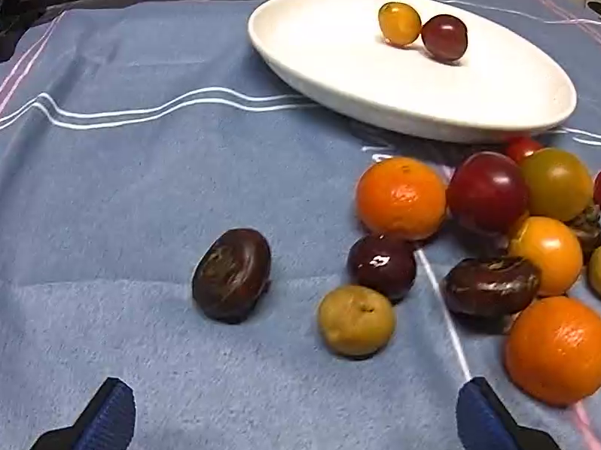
### Does nudging the small orange fruit at (557, 344) toward the right edge of the picture mean closing in on the yellow-brown round fruit at (357, 320) sideways?
no

### Camera's view: is leftward or rightward the way to push the yellow-brown round fruit at (357, 320) so it ends up touching the dark red fruit at (486, 194)?
rightward

### Is the small orange fruit at (557, 344) closer to the right or left edge of the photo?
right

